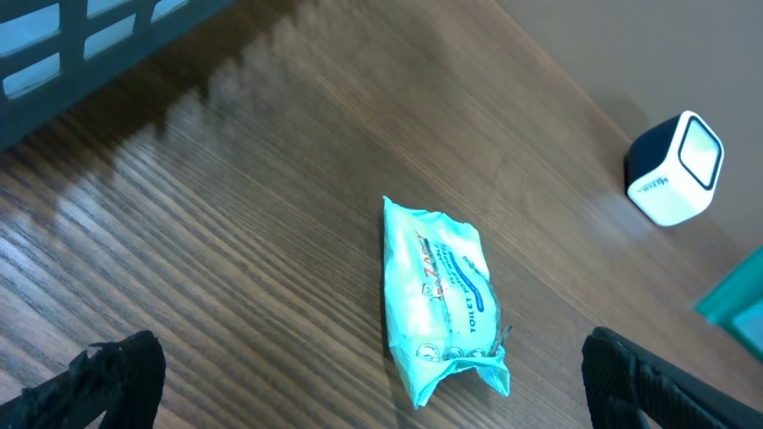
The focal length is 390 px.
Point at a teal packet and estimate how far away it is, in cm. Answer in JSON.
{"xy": [444, 309], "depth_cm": 20.7}
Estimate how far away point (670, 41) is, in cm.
50.1
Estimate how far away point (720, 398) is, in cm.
6.4
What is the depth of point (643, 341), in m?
0.373
